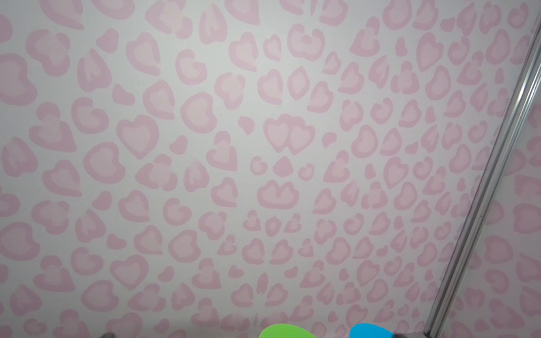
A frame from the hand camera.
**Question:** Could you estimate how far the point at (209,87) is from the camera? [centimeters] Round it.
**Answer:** 53 cm.

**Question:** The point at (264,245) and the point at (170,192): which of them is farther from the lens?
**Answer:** The point at (264,245).

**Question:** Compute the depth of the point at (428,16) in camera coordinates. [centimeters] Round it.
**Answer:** 66 cm.

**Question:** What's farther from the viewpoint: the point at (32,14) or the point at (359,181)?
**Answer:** The point at (359,181).

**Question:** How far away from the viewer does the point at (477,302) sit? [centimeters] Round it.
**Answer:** 79 cm.

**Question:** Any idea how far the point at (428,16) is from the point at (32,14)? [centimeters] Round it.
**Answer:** 76 cm.

